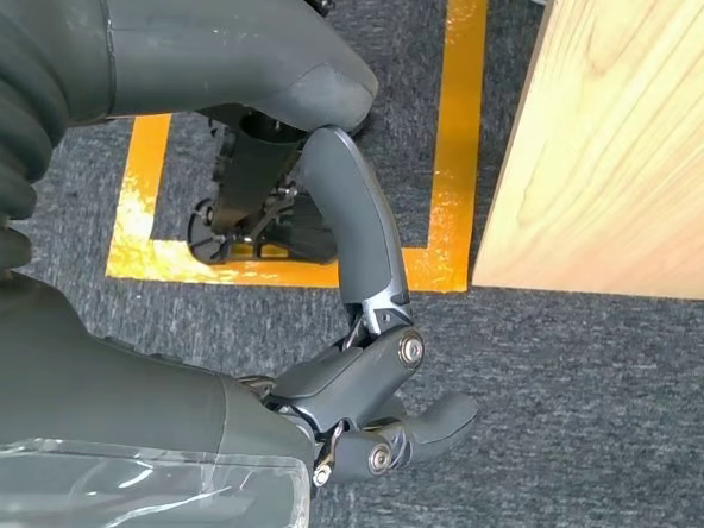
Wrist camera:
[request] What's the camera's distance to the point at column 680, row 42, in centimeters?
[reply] 22.5 cm
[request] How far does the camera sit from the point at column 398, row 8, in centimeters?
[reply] 85.7 cm
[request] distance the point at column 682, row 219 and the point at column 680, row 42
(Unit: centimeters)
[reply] 24.0 cm
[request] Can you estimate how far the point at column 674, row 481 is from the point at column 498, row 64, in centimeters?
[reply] 64.7 cm
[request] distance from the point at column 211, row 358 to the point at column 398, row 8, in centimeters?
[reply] 64.4 cm
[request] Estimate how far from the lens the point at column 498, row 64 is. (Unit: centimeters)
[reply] 80.4 cm
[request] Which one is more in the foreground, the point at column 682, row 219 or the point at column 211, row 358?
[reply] The point at column 682, row 219
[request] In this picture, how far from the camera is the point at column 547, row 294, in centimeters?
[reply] 70.4 cm
